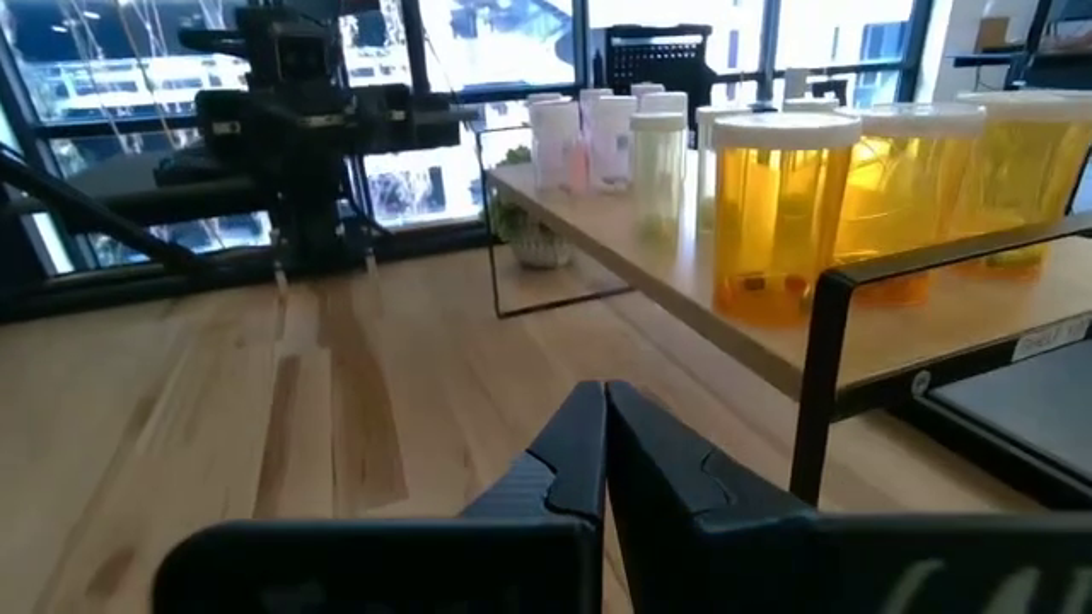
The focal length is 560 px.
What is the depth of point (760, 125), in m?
0.170
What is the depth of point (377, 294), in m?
0.622
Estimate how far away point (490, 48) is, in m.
1.482
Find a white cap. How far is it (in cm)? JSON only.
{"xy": [760, 130], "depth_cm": 16.6}
